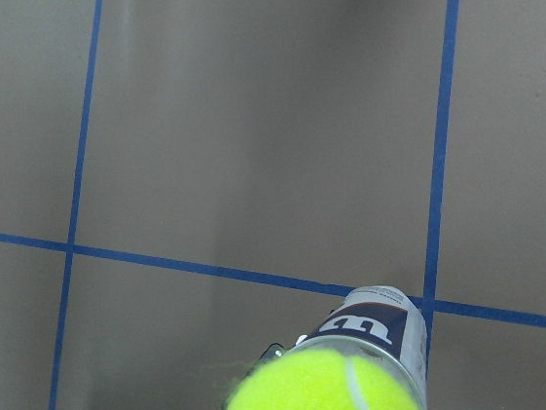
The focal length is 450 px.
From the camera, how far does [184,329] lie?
47.7cm

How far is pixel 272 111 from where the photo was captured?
1.502ft

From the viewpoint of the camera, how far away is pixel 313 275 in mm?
432

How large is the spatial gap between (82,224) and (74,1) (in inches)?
10.79

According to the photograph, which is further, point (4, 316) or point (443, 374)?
point (4, 316)

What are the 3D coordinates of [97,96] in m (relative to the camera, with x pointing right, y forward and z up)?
(-0.206, 0.535, 0.127)

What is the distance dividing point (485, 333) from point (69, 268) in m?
0.45

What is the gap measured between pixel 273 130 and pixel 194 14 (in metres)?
0.17

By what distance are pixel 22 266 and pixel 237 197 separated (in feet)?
0.99

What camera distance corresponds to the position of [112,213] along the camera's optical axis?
0.52 metres

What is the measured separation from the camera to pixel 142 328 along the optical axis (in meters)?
0.49

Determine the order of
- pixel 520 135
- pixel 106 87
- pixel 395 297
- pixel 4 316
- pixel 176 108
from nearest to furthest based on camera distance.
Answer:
1. pixel 395 297
2. pixel 520 135
3. pixel 176 108
4. pixel 106 87
5. pixel 4 316

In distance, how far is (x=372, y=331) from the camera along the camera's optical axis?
0.24m

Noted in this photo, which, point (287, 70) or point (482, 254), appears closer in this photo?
point (482, 254)

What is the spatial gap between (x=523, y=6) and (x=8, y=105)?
0.59 metres

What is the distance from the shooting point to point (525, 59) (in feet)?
1.25

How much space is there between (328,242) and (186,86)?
0.23 m

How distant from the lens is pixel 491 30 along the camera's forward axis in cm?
39.0

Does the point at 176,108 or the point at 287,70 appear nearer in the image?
the point at 287,70

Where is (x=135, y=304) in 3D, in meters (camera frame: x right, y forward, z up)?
(-0.152, 0.500, -0.110)

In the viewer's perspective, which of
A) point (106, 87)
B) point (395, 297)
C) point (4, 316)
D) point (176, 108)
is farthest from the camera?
point (4, 316)

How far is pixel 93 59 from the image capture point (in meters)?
0.54

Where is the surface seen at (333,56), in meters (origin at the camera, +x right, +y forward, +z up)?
(0.059, 0.439, 0.145)
